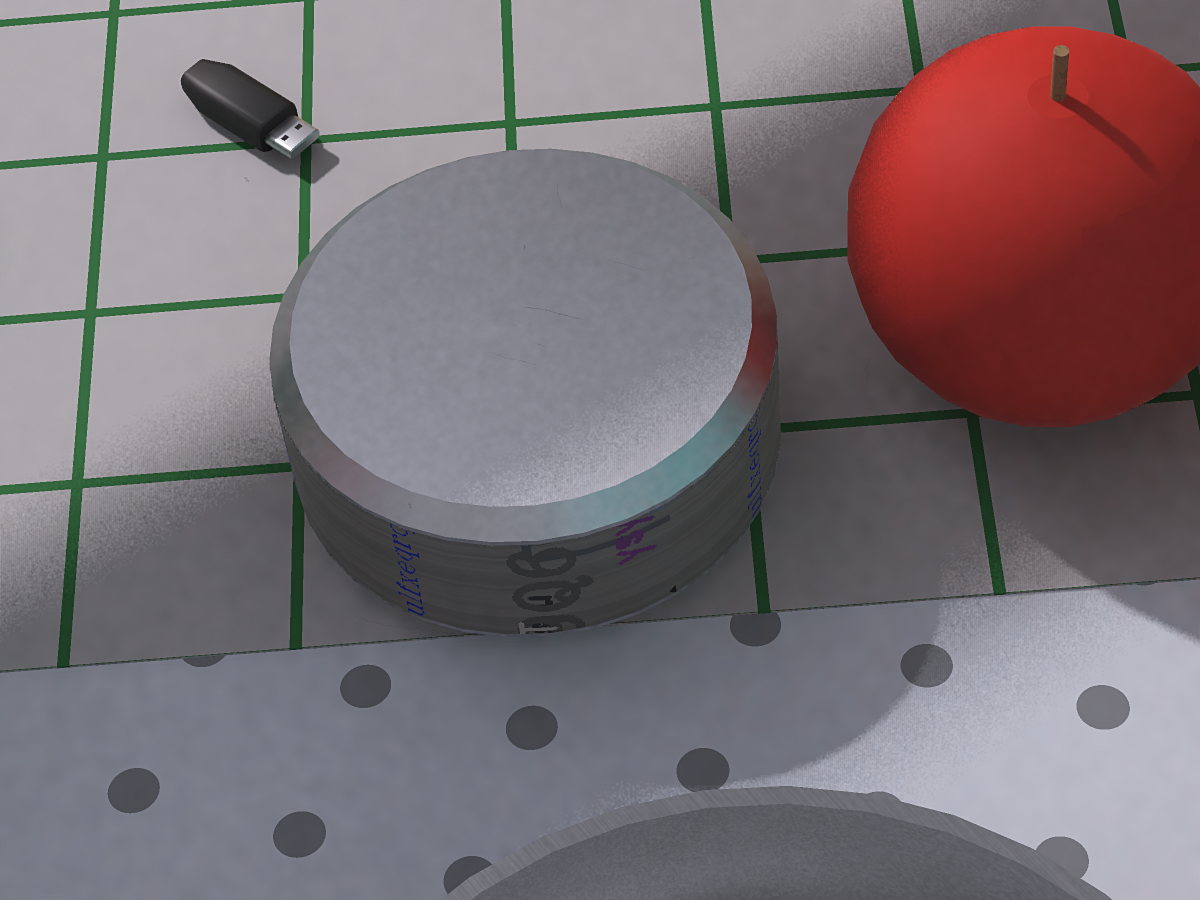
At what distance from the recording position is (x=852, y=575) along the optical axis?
499mm

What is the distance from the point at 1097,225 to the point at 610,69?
0.450 ft

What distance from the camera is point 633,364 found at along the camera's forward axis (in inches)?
19.07

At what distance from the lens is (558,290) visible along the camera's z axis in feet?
1.62

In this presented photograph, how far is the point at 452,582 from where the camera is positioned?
481mm

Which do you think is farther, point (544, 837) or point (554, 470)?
point (554, 470)

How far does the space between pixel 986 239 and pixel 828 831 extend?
10.2 cm

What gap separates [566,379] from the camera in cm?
48.4

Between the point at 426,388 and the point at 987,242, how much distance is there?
3.69 inches

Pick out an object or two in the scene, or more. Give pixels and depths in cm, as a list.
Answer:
- can (529, 391): 48.3 cm

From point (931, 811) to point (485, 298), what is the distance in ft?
0.40

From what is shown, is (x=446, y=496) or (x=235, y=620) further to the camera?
(x=235, y=620)

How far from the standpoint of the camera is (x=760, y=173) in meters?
0.56

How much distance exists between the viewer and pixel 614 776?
1.570 ft

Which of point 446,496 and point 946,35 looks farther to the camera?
point 946,35

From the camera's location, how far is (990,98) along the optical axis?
18.84 inches

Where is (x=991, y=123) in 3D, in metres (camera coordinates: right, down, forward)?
(0.063, -0.052, 0.475)

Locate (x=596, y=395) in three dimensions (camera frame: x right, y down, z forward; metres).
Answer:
(-0.001, -0.009, 0.481)
